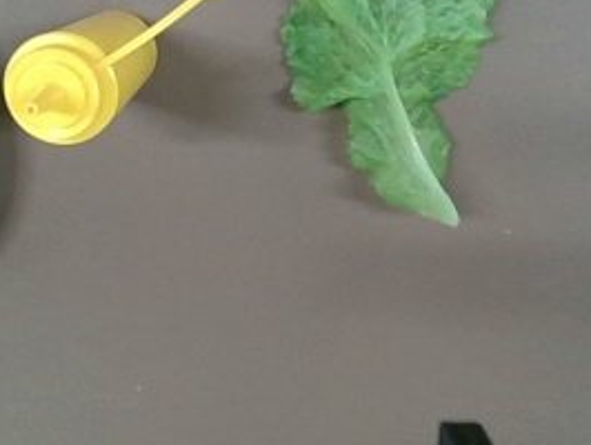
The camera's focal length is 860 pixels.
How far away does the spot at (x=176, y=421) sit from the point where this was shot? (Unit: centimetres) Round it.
about 54 cm
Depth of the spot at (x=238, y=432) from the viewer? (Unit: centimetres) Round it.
about 55 cm
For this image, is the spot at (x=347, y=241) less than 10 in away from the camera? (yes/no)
no
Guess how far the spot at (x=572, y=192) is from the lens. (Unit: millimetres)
about 502 mm
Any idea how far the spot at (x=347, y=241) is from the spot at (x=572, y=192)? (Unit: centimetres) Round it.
about 13 cm
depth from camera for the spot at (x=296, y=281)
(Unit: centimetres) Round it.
about 52 cm
